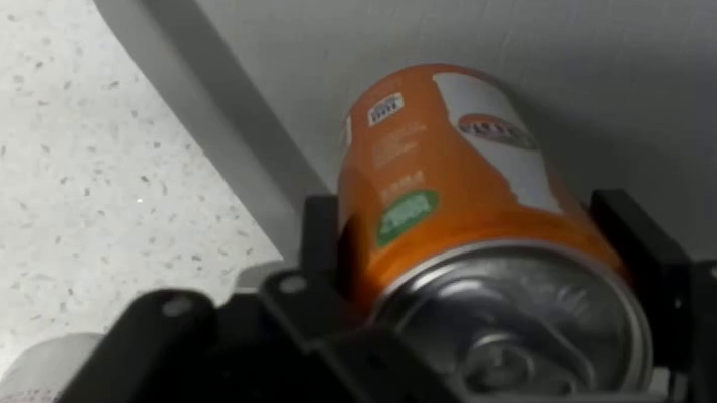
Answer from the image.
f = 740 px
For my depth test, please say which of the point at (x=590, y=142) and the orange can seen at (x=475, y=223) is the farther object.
the point at (x=590, y=142)
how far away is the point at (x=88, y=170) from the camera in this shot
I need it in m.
0.23 m
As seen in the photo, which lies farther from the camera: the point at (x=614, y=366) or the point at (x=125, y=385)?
the point at (x=614, y=366)
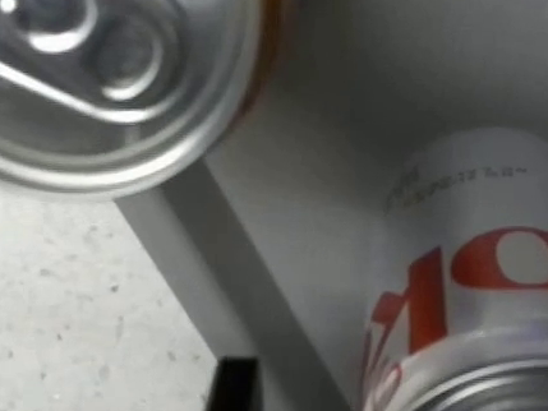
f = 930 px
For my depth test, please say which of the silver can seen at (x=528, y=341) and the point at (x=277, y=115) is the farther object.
the point at (x=277, y=115)
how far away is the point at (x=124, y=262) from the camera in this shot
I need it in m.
0.26 m
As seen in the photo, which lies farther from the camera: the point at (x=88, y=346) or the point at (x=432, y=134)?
the point at (x=88, y=346)
